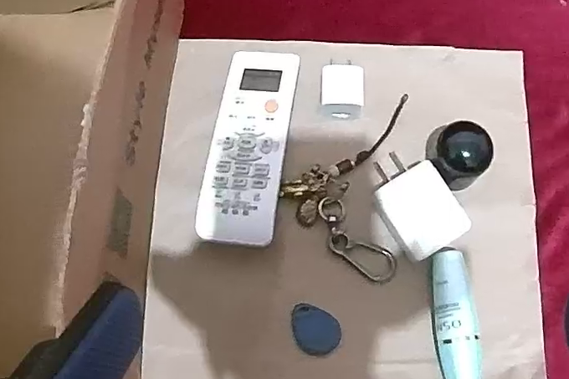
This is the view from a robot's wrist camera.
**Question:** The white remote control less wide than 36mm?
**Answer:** No

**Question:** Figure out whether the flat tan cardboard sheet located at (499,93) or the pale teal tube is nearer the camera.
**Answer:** pale teal tube

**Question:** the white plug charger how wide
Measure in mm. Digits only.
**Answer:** 43

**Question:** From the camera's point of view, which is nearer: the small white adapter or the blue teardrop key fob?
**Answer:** blue teardrop key fob

